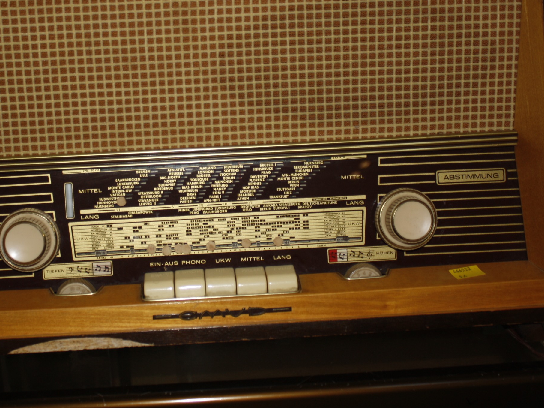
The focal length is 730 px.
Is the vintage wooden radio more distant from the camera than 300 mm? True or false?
true
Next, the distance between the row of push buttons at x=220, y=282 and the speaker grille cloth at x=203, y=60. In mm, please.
181 mm
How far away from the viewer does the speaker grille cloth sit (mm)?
606 mm
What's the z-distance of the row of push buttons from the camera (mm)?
581 mm
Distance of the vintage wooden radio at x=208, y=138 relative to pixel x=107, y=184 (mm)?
92 mm
